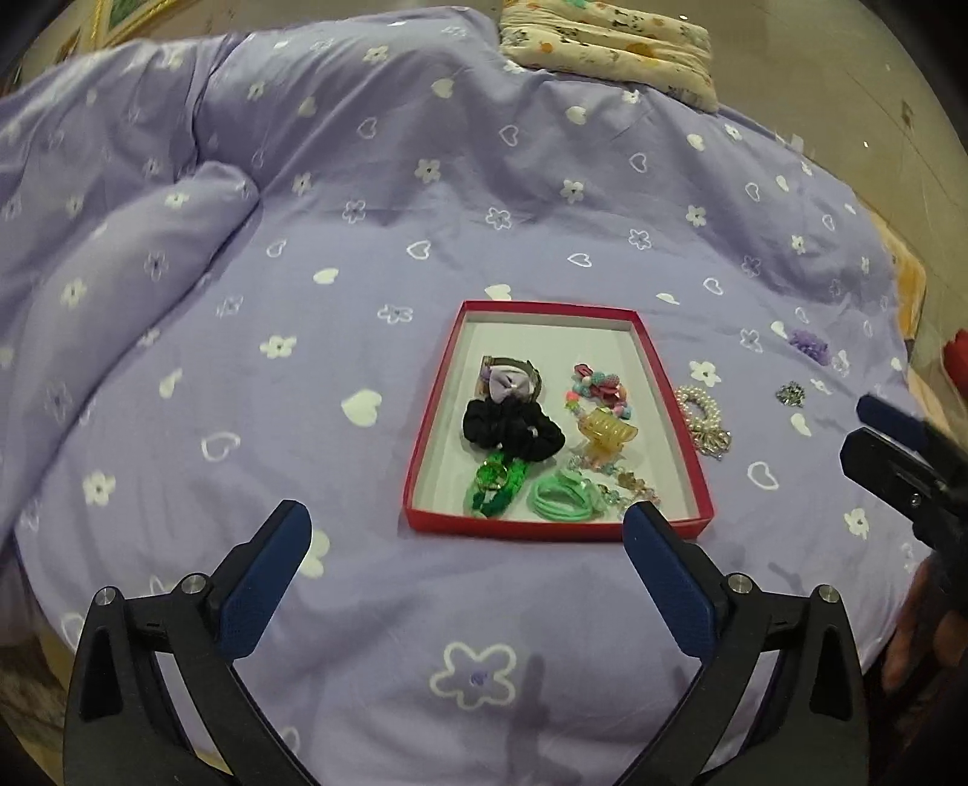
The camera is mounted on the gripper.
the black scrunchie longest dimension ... 8.3 cm
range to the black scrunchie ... 27.5 cm
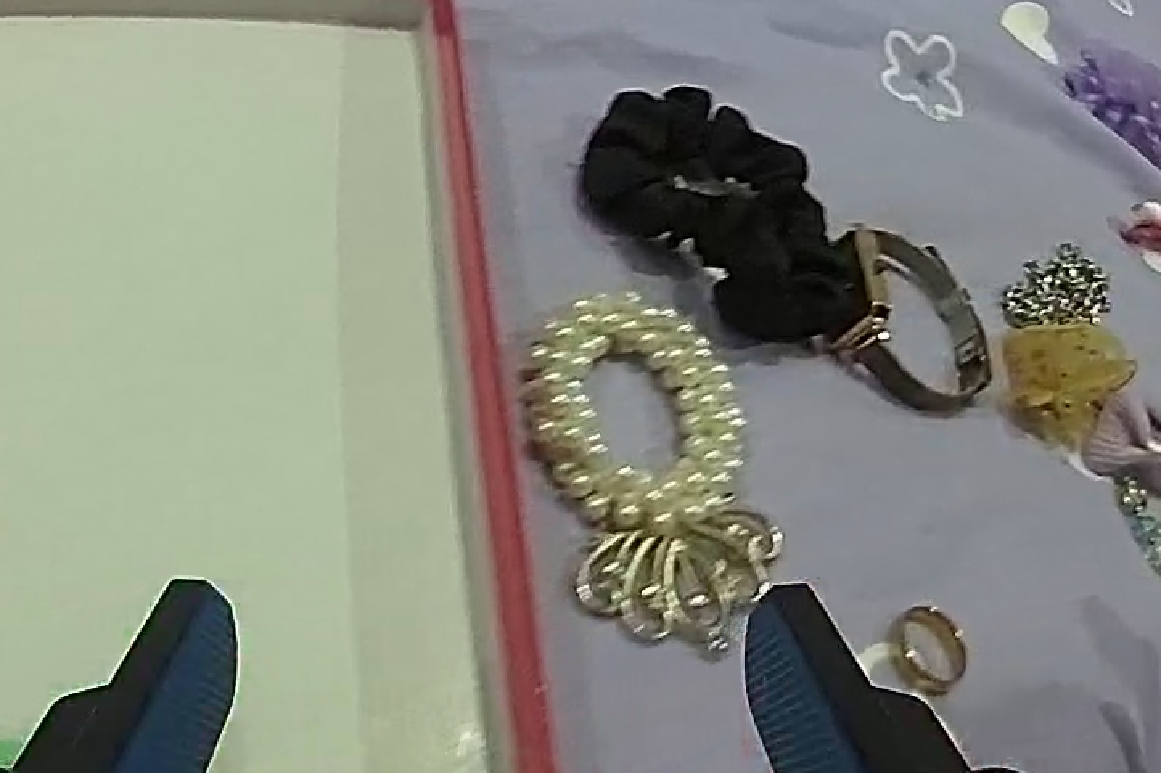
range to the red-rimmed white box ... 22.3 cm
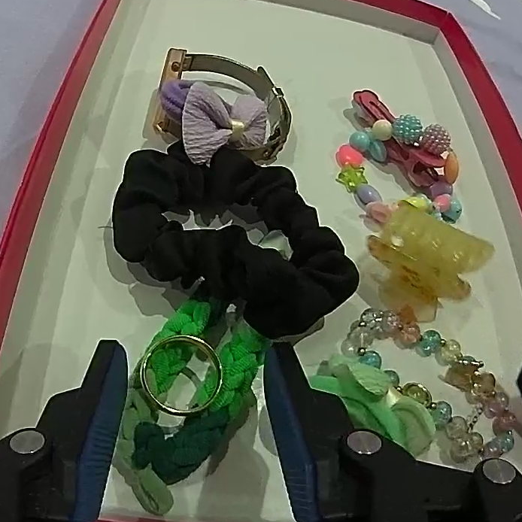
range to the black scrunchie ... 12.9 cm
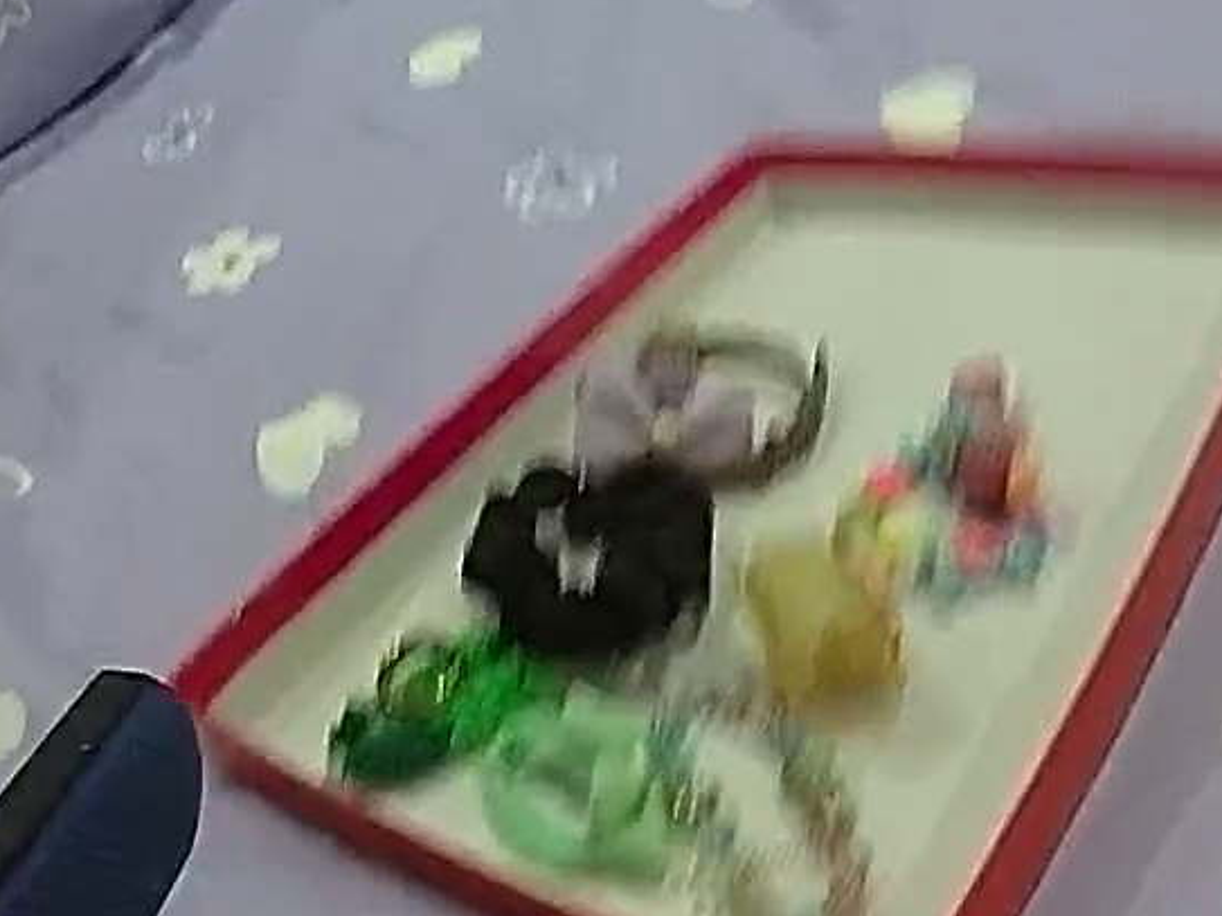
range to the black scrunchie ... 33.7 cm
